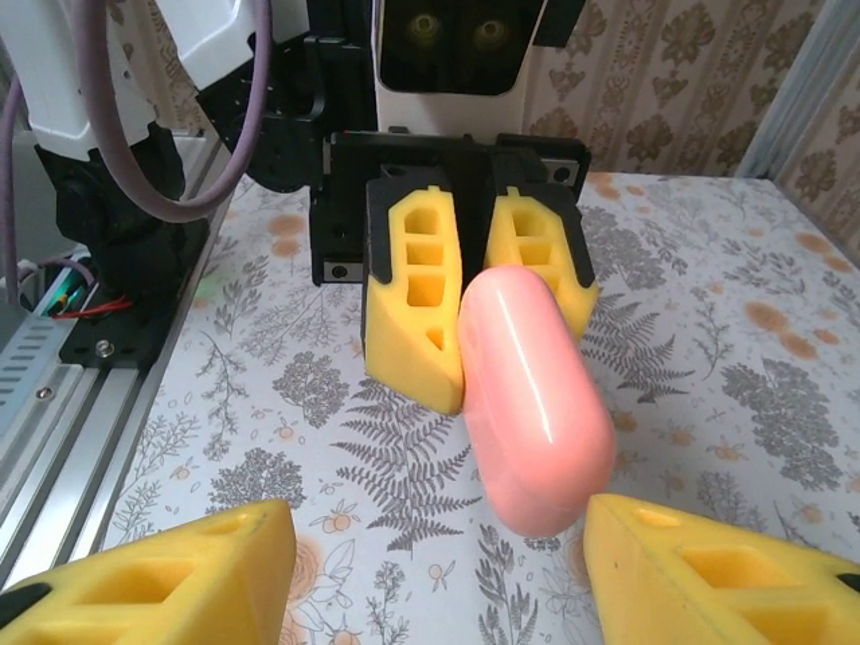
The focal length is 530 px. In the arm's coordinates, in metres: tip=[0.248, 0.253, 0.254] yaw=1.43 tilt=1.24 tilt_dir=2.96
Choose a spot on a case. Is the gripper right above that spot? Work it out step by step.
Case: pixel (534, 395)
Where the gripper would land: below the picture
Offset right in the picture: about 0.018 m
Offset up in the picture: about 0.023 m
Picture right, in the arm's axes = (cos(yaw), sin(yaw)) = (cos(1.43), sin(1.43)) = (0.140, 0.990)
Picture up, in the arm's axes = (-sin(yaw), cos(yaw)) = (-0.990, 0.140)
Move = offset right * picture right + offset up * picture up = 0.018 * (0.140, 0.990) + 0.023 * (-0.990, 0.140) = (-0.020, 0.021) m
Goal = tip + move = (0.248, 0.253) + (-0.020, 0.021) = (0.228, 0.274) m
Length of the move = sqrt((-0.020)^2 + 0.021^2) = 0.029 m
Lined up (within 0.02 m)? 0.029 >= 0.02, so no
